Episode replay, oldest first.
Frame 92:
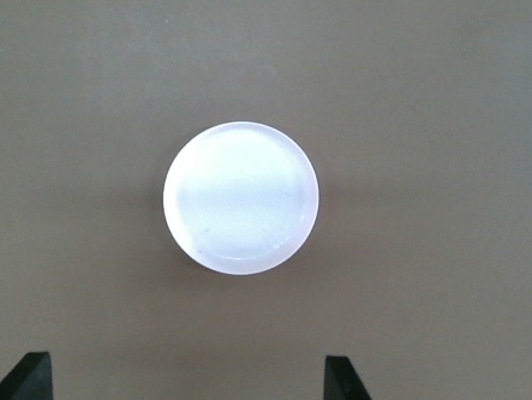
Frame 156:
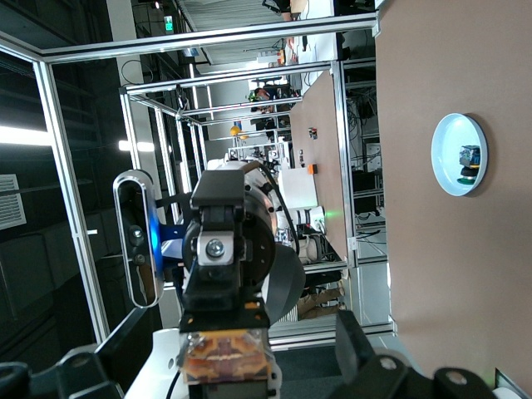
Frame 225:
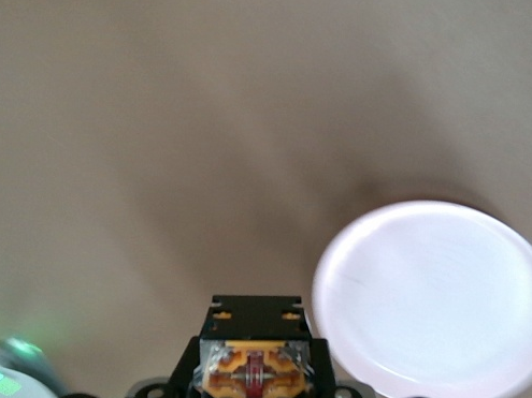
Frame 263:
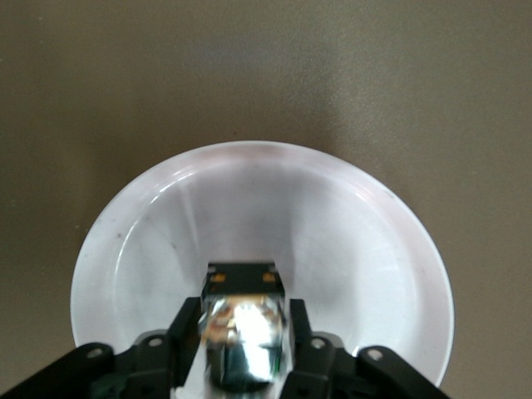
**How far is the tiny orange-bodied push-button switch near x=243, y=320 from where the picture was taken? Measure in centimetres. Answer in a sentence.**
It's roughly 12.3 cm from the lens.

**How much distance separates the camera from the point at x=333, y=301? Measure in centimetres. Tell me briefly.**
Depth: 16.7 cm.

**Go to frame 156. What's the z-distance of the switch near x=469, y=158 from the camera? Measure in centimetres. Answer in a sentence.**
It's about 66.3 cm away.

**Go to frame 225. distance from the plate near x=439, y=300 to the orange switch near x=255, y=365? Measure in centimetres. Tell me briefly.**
About 25.7 cm.

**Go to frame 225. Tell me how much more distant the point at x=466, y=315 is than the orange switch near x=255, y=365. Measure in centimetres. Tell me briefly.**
Estimated 20.2 cm.

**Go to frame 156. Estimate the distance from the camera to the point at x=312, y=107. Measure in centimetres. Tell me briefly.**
Looks like 250.8 cm.

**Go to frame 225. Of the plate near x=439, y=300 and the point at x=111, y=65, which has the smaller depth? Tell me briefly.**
Closer: the plate near x=439, y=300

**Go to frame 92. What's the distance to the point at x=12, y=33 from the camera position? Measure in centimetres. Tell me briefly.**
50.2 cm.

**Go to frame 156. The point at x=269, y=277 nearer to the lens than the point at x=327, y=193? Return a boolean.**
True

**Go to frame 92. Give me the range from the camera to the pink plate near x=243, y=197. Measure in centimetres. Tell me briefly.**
Estimated at 56.8 cm.

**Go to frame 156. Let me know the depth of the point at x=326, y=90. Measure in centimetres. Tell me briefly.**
198.5 cm or so.

